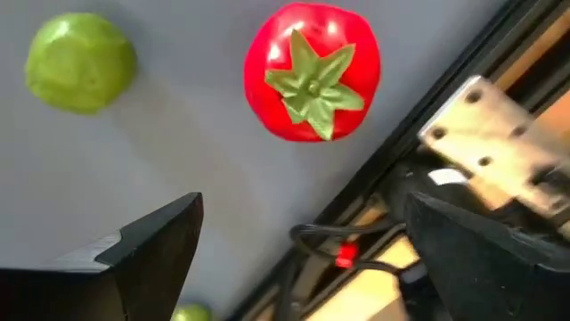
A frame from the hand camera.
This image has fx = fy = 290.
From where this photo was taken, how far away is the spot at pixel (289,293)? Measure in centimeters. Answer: The spot at pixel (289,293) sits 27.7 centimeters from the camera.
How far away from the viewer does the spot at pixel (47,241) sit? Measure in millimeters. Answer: The camera is separated from the spot at pixel (47,241) by 246 millimeters.
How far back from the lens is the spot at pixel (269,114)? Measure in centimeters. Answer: The camera sees the spot at pixel (269,114) at a depth of 13.9 centimeters.
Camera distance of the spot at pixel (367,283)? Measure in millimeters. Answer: From where the picture was taken, the spot at pixel (367,283) is about 326 millimeters away.
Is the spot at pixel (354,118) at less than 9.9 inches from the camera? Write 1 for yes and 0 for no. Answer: 1
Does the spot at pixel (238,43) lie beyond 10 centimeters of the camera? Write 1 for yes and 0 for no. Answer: 1
